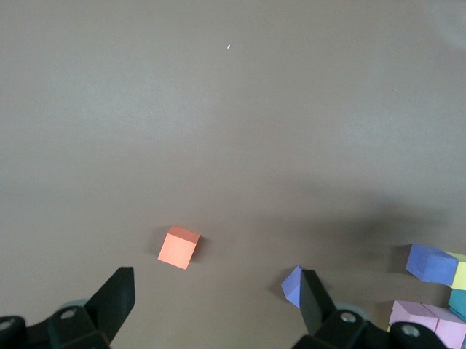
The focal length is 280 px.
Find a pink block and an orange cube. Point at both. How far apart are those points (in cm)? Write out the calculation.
Pink block: pixel (410, 312), depth ≈ 60.5 cm
Orange cube: pixel (180, 243), depth ≈ 56.7 cm
Difference across the image ≈ 51.5 cm
Depth difference = 60.5 − 56.7 = 3.8 cm
Distance = √(difference across the image² + depth difference²) = √(51.5² + 3.8²) = 51.6 cm
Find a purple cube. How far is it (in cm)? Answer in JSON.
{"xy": [431, 265], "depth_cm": 57.1}
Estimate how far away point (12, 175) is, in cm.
60.0
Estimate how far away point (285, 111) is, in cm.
58.9
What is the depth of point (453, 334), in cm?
59.5
